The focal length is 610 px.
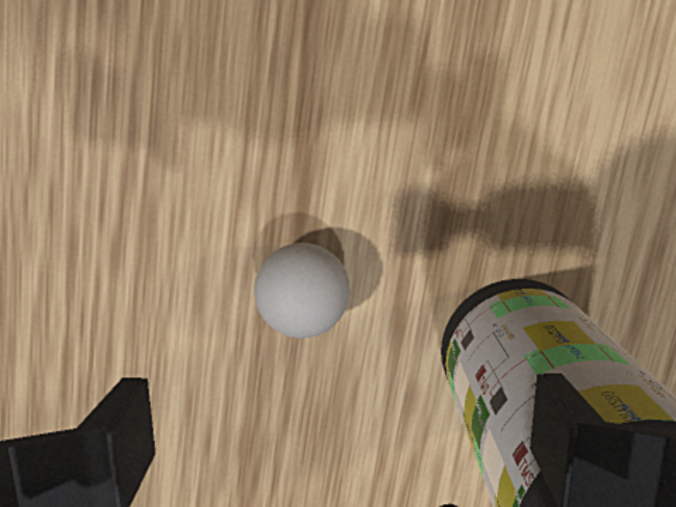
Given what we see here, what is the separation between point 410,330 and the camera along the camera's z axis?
0.281 meters

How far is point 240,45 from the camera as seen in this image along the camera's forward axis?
0.250 metres

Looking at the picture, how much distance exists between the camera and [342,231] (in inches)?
10.62

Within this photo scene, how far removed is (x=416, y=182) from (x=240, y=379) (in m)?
0.123

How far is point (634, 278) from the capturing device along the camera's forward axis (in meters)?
0.274

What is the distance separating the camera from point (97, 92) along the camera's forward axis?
25.6cm

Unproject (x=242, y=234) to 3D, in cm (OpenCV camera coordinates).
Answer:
(-4.2, -0.8, 27.0)

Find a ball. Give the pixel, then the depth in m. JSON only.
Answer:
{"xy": [302, 290], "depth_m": 0.236}

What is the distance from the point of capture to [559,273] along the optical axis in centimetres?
27.4

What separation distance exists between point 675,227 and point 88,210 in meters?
0.260

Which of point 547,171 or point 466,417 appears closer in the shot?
point 466,417

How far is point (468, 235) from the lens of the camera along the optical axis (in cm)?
27.0

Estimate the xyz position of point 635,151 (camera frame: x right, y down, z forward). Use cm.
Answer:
(12.9, -4.4, 26.0)

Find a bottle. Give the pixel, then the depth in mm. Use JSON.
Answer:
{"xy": [507, 364], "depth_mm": 208}

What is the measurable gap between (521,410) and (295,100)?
0.499 feet

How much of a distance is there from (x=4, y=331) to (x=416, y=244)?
0.625 ft

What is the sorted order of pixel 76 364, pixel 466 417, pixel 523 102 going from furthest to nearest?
pixel 76 364, pixel 523 102, pixel 466 417

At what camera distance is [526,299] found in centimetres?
24.8

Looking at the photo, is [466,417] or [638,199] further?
[638,199]
